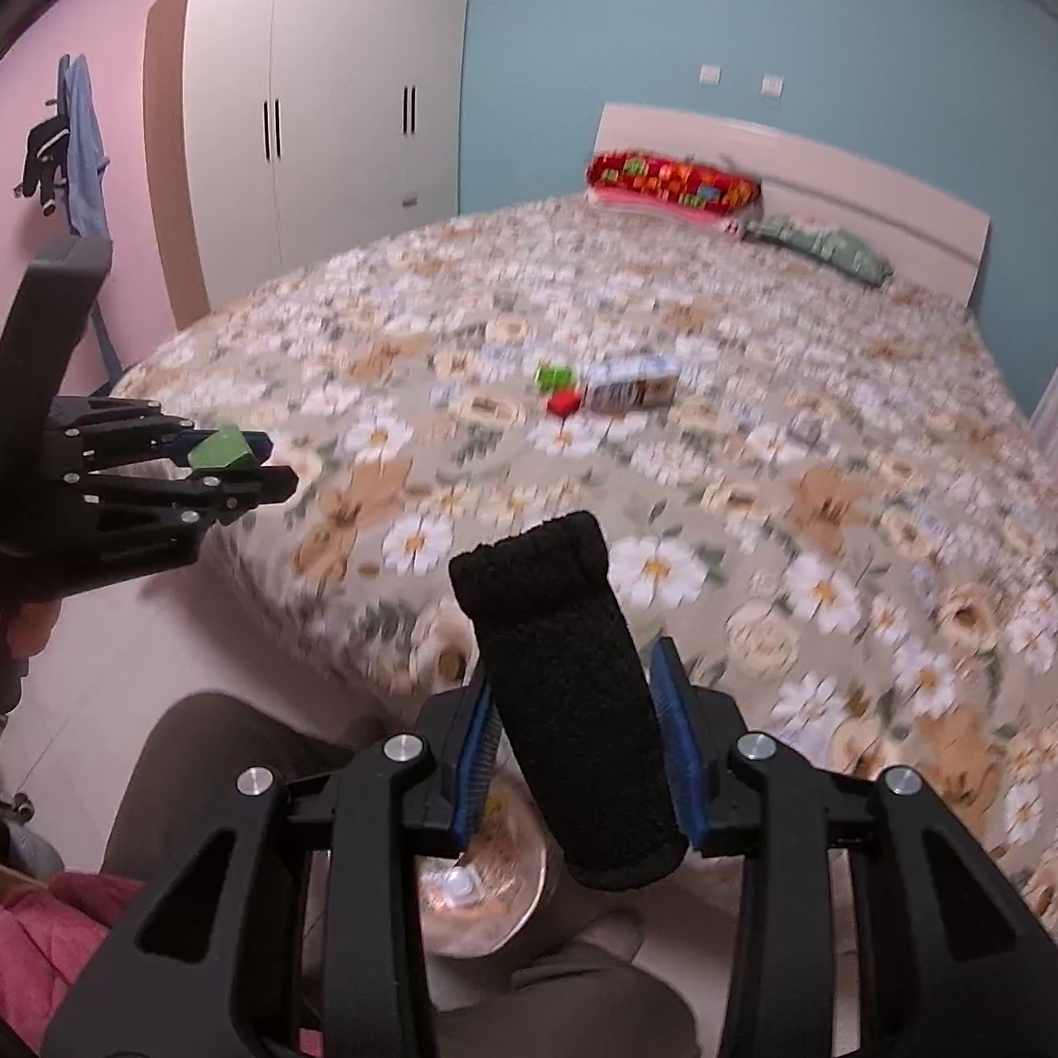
> How far back from the lens is the black fabric-covered cylinder?
a. 16.3 cm
b. 27.9 cm
c. 9.5 cm
d. 47.8 cm
c.
> open gripper how much for the black fabric-covered cylinder?
a. 2.0 cm
b. 3.0 cm
c. 4.5 cm
b.
> I'm trying to figure out if the bin or the green block is closer to the camera. Which?
a. the bin
b. the green block
b.
> What distance separates the green block at (219, 450) from the bin at (486, 888)?
a. 39.8 cm
b. 134.4 cm
c. 21.6 cm
d. 73.1 cm
d.
